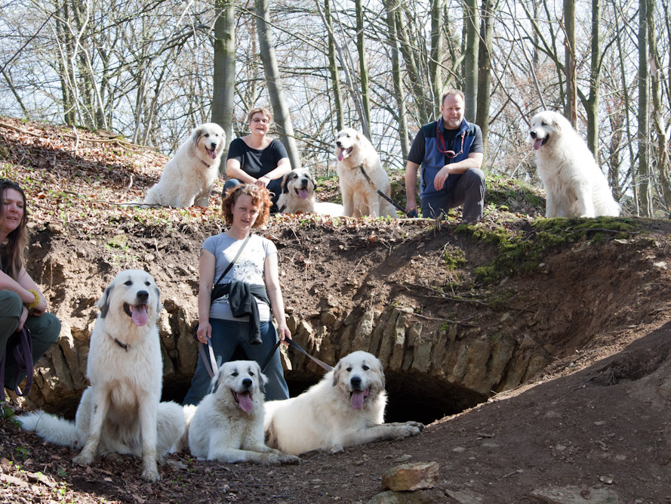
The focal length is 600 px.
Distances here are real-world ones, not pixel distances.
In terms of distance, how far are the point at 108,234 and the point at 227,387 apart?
314 centimetres

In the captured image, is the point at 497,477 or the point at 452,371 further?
the point at 452,371

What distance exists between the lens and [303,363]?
24.5ft

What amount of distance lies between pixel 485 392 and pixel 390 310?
1.40 metres

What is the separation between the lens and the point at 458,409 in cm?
753

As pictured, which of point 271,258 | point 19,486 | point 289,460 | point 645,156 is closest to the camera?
point 19,486

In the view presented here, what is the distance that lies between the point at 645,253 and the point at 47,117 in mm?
14352

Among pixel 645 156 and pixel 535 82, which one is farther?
pixel 645 156

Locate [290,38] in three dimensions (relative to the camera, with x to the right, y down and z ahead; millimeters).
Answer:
(-1187, -5680, 15976)

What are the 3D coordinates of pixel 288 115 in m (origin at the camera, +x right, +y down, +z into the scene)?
(-1.00, -2.91, 12.76)

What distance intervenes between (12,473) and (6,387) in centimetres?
123

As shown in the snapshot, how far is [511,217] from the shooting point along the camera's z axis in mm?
7436

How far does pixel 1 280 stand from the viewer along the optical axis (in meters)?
4.09

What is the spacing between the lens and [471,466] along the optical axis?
380 centimetres

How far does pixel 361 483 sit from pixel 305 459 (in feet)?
3.68

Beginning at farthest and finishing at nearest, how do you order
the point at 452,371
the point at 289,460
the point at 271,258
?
the point at 452,371, the point at 271,258, the point at 289,460

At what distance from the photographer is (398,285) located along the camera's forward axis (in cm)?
713

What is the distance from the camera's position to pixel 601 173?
796cm

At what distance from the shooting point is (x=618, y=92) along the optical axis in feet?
51.5

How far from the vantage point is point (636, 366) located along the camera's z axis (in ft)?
14.8

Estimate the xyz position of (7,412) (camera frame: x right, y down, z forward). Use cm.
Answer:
(-221, 109, 407)

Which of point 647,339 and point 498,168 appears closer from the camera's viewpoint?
point 647,339

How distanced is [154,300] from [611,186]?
1648 centimetres
